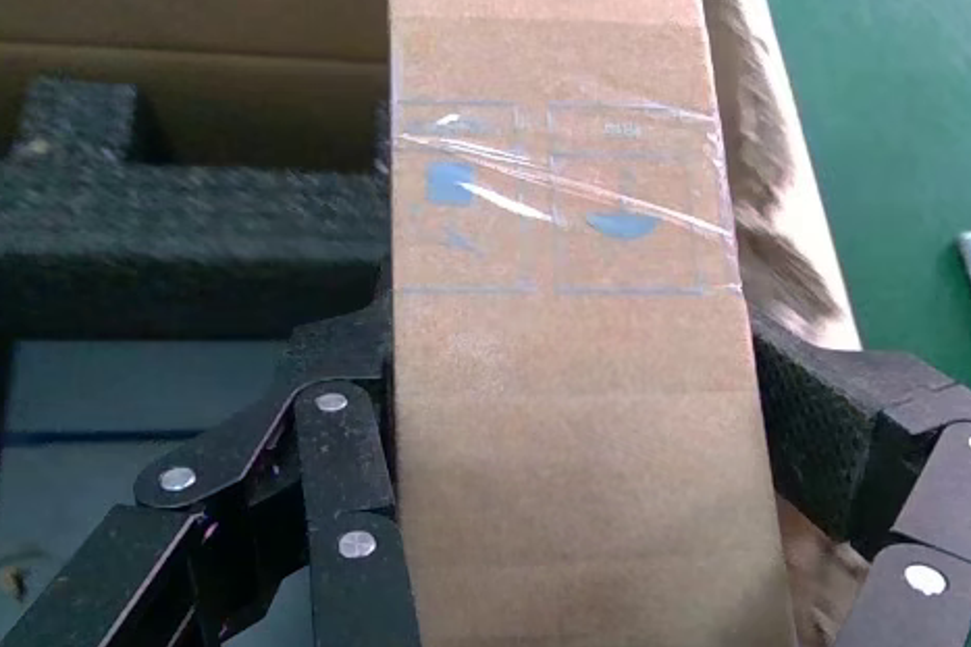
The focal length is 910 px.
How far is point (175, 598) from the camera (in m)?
0.093
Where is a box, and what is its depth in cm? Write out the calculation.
Location: (581, 452)
Edge pixels: (396, 355), (745, 304)
Apparent size = sqrt((745 - 396)^2 + (355 - 304)^2) = 353 px
Physical size: about 5.0 cm
Distance = focal length * physical size / apparent size = 910 * 5.0 / 353 = 12.9 cm
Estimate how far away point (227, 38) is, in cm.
36.4
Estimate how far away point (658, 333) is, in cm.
12.7
